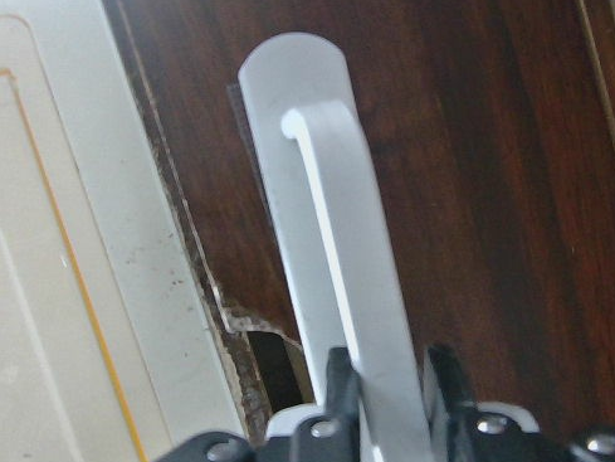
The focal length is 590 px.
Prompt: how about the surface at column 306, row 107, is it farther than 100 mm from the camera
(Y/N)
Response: Y

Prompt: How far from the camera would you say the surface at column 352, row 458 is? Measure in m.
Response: 0.101

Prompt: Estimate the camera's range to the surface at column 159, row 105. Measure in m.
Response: 0.225

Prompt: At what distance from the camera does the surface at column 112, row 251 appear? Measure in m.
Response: 0.230

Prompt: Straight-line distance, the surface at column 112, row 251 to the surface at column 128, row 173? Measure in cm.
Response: 3.0

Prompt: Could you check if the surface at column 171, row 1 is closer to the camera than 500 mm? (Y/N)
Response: Y

